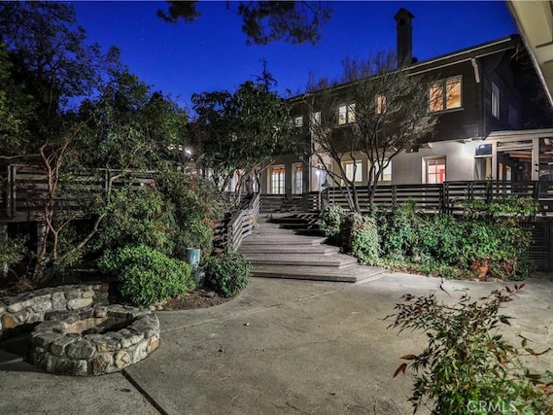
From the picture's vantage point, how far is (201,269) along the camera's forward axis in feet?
22.6

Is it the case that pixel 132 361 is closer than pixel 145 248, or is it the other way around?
pixel 132 361

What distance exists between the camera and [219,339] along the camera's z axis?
437cm

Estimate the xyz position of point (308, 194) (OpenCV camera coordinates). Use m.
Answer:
(1.44, -0.57, 14.57)

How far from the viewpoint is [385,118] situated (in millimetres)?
10830

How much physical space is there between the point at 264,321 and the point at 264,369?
1.61 meters

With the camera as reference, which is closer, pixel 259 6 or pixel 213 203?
pixel 259 6

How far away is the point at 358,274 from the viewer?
7936 millimetres

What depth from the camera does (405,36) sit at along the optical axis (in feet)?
47.8

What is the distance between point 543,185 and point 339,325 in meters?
8.56

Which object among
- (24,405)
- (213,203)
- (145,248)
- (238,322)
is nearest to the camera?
(24,405)

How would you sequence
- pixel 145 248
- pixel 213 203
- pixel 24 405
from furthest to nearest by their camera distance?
pixel 213 203 > pixel 145 248 > pixel 24 405

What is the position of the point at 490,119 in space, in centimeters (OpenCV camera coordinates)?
(848, -351, 1294)

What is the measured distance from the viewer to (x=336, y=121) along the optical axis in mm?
12158

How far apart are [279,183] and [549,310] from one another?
14125 mm

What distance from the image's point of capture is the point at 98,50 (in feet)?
23.3

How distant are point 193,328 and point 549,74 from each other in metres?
4.83

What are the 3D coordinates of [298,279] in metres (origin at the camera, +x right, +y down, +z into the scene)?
(0.54, 1.77, 7.90)

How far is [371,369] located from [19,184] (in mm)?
7271

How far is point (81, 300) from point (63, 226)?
1878 mm

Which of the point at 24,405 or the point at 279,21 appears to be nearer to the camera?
the point at 24,405

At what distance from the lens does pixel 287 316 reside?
5.36 meters

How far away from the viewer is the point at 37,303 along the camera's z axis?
478 centimetres
